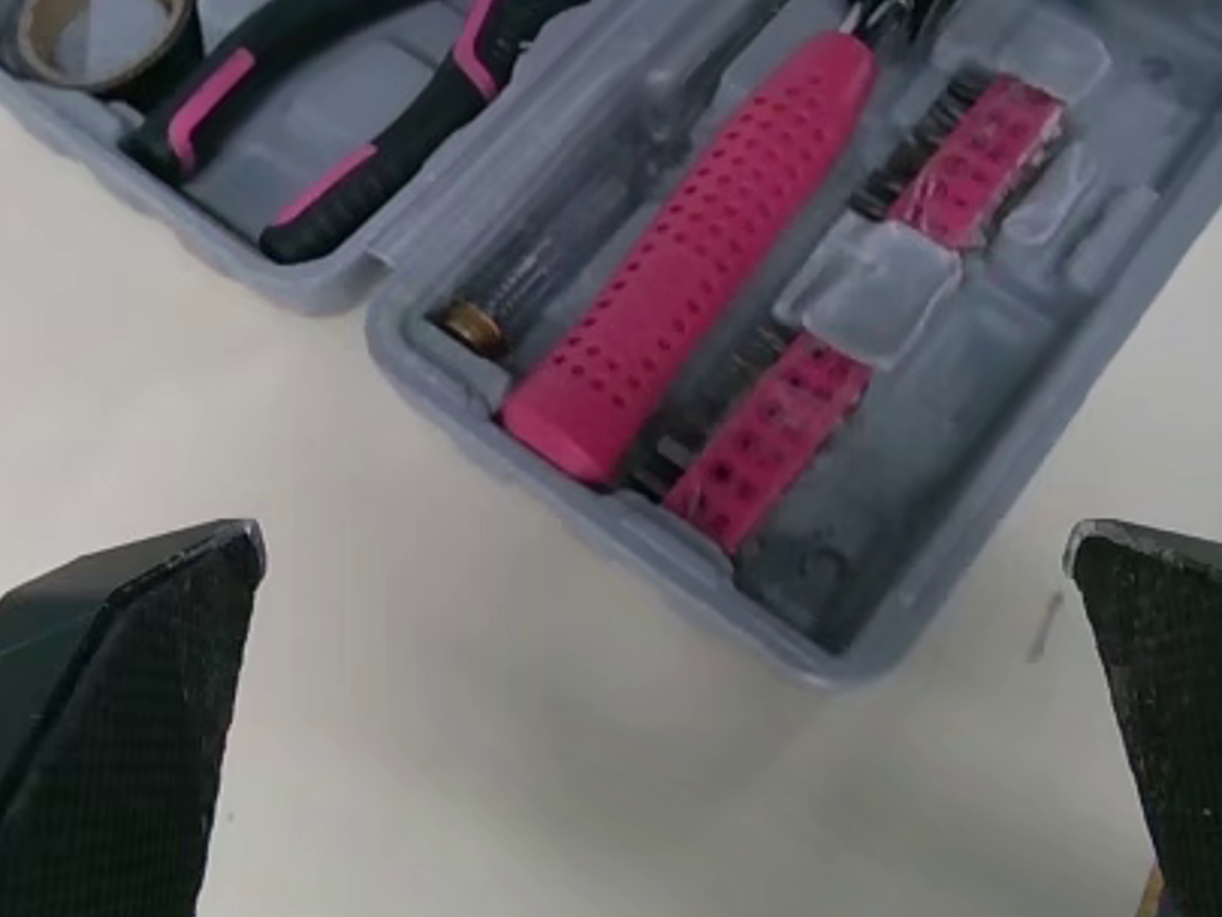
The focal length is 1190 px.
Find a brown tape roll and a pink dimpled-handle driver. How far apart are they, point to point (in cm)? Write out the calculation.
Brown tape roll: pixel (95, 55), depth: about 26.6 cm
Pink dimpled-handle driver: pixel (698, 245), depth: about 23.7 cm
Difference in the image plane: about 14.1 cm
Depth difference = 26.6 - 23.7 = 2.9 cm
Straight-line distance = sqrt(difference in the image plane^2 + depth difference^2) = sqrt(14.1^2 + 2.9^2) = 14.4 cm
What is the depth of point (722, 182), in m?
0.24
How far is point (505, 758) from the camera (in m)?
0.22
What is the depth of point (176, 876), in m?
0.08
